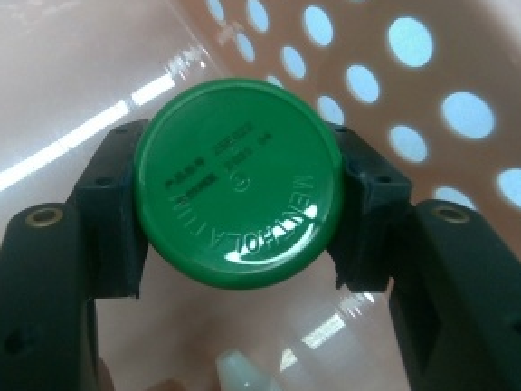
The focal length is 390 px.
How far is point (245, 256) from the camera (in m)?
0.062
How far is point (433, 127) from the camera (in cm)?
7.1
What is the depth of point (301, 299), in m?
0.122
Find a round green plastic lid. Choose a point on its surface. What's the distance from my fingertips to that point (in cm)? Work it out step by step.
Where the fingertips would meet: pixel (225, 160), depth ~ 10.8 cm
Round green plastic lid: pixel (237, 181), depth ~ 6.6 cm
Ahead = object depth - fingertip depth = 6.6 - 10.8 = -4.2 cm
Right of the fingertips ~ 0.0 cm
Down from the fingertips ~ 0.5 cm
Straight-line distance = sqrt(ahead**2 + right**2 + down**2) = sqrt((-4.2)**2 + 0.0**2 + 0.5**2) = 4.2 cm
